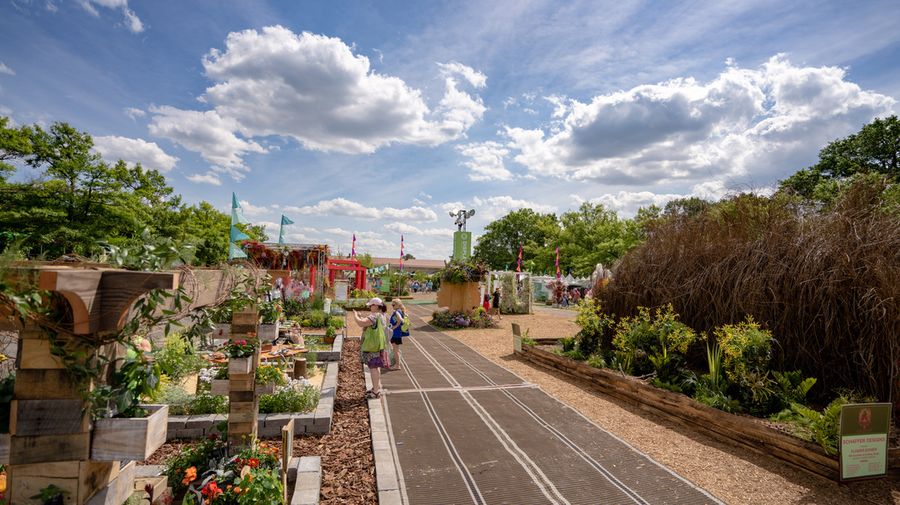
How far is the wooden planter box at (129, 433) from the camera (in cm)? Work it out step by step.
Edges: (93, 432), (167, 432)
Physical size ≈ 34.6 cm
Apparent size = 167 - 93 = 74 px
Focal length ≈ 430 px
Distance = focal length * physical size / apparent size = 430 * 34.6 / 74 = 201.1 cm
